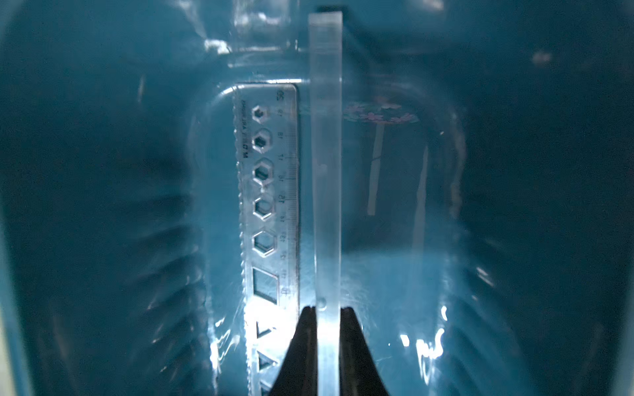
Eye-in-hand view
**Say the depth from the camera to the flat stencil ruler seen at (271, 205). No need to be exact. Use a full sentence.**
The distance between the lens and the flat stencil ruler seen at (271, 205) is 5 inches.

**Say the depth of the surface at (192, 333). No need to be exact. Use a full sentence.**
The distance between the lens and the surface at (192, 333) is 5 inches.

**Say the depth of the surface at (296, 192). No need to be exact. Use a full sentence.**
The distance between the lens and the surface at (296, 192) is 5 inches.

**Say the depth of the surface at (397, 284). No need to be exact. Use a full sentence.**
The distance between the lens and the surface at (397, 284) is 5 inches.

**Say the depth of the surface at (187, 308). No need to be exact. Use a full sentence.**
The distance between the lens and the surface at (187, 308) is 5 inches.

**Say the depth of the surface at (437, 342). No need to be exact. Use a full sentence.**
The distance between the lens and the surface at (437, 342) is 5 inches.

